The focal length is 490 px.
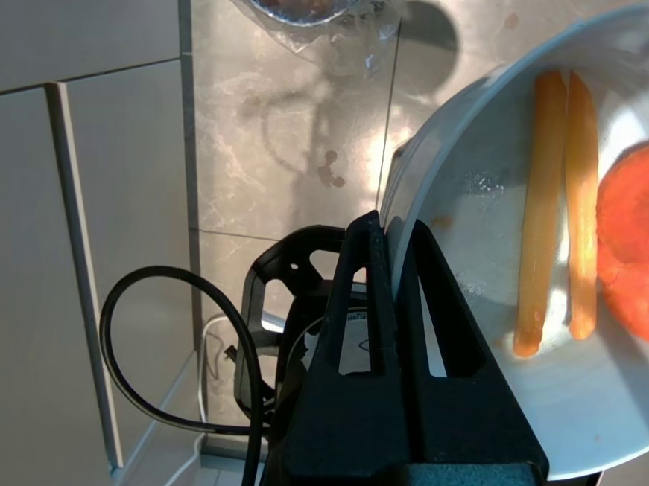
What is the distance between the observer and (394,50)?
0.853 meters

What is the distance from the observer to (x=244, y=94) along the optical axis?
91.7 centimetres

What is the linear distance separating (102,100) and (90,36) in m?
0.074

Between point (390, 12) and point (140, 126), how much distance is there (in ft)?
1.238

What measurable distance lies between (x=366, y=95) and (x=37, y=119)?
1.813 feet

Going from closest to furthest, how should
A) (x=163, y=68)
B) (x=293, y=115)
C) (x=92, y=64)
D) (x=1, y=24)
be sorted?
(x=1, y=24)
(x=92, y=64)
(x=163, y=68)
(x=293, y=115)

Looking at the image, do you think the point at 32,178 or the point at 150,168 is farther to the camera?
the point at 150,168

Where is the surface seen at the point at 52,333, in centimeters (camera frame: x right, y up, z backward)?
(-31.2, -10.4, -56.9)

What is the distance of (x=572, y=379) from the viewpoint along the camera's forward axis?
197mm

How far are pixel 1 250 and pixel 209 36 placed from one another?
56.3 cm

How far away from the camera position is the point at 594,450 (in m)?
0.177

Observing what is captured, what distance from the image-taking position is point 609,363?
0.196 meters

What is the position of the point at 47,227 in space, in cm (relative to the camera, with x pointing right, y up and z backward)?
(-29.9, 1.7, -53.8)

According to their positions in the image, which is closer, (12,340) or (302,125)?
(12,340)

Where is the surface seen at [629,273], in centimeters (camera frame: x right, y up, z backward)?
(12.2, -1.2, -18.9)

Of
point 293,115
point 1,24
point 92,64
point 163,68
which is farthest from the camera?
point 293,115

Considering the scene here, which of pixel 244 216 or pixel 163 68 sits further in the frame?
pixel 244 216

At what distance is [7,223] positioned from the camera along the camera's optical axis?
0.479 meters

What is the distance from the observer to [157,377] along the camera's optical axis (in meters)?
0.893

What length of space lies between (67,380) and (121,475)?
26.7cm

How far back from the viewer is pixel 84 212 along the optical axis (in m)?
0.606

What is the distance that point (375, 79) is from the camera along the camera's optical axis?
2.876 feet

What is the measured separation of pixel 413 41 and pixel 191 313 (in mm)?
684
